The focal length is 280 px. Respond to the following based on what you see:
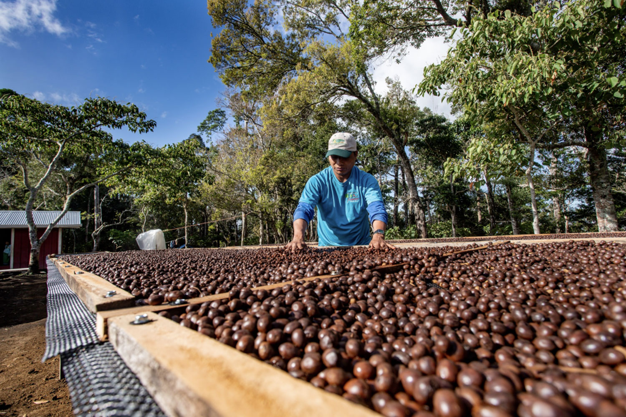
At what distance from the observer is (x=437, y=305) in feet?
4.34

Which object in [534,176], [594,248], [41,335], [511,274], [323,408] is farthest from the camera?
[534,176]

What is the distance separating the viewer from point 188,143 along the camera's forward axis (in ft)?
38.7

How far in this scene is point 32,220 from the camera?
32.4ft

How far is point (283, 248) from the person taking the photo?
3.66 m

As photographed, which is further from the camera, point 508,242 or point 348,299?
point 508,242

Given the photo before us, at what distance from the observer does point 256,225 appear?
89.2 ft

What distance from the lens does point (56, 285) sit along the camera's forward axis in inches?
116

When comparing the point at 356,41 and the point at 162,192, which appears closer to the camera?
the point at 356,41

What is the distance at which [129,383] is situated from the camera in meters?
0.85

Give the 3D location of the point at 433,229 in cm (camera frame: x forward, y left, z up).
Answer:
(1848, -801, -142)

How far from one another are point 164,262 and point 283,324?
2996 millimetres

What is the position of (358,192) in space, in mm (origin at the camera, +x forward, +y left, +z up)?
(3818, -620, 226)

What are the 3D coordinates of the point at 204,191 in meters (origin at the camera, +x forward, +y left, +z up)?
(16.97, 6.59, 1.03)

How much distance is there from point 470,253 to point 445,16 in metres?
9.65

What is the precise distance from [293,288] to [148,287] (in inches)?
40.4

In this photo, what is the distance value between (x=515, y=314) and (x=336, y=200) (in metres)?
2.85

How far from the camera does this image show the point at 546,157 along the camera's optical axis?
367 inches

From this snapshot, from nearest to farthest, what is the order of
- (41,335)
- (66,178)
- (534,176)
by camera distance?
(41,335), (534,176), (66,178)

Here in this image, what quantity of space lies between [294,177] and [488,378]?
58.7 feet

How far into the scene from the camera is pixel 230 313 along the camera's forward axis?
1.27 meters

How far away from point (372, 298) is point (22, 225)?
21471 millimetres

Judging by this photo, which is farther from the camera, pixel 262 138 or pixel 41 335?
pixel 262 138
